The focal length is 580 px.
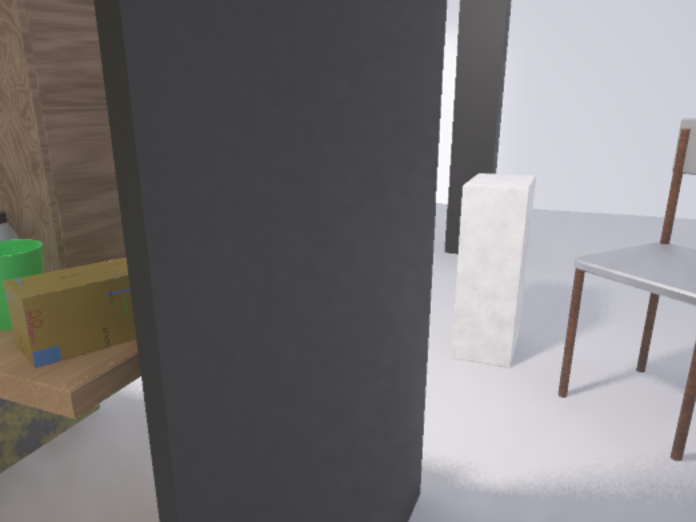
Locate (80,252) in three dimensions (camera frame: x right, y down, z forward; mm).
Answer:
(-334, -10, 701)

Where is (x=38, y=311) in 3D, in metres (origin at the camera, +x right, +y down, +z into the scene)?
(-0.282, 0.046, 0.505)

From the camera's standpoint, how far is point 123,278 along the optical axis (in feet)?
1.82

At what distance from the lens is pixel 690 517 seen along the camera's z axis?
1359 millimetres

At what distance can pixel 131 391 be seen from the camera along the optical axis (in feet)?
6.16

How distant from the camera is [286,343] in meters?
0.61

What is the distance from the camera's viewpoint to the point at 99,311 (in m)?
0.55

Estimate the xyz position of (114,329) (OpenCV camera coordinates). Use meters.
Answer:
(-0.234, 0.068, 0.559)

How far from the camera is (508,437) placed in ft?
5.45

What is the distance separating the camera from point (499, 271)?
2.01 meters

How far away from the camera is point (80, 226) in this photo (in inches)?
27.40

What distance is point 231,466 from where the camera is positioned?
52.4cm
